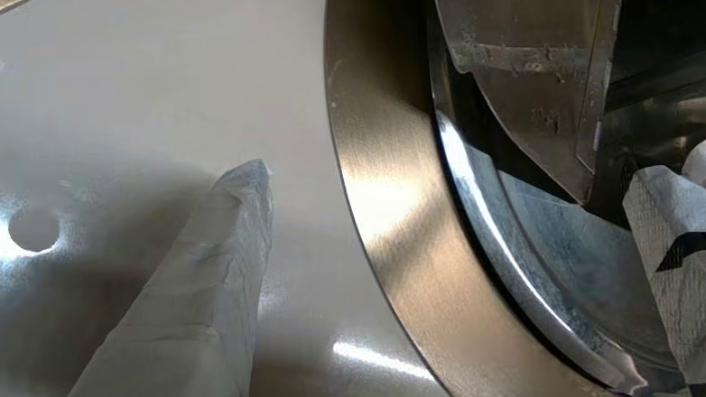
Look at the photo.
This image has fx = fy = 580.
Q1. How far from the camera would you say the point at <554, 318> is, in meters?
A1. Depth: 0.182 m.

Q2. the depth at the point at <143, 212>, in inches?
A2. 6.0 in.

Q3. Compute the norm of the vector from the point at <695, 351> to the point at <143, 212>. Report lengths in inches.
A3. It's about 5.0 in.

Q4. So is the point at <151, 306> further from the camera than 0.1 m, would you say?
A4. no

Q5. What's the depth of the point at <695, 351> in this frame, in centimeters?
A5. Close to 8.8 cm.

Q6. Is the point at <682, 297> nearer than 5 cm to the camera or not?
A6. no

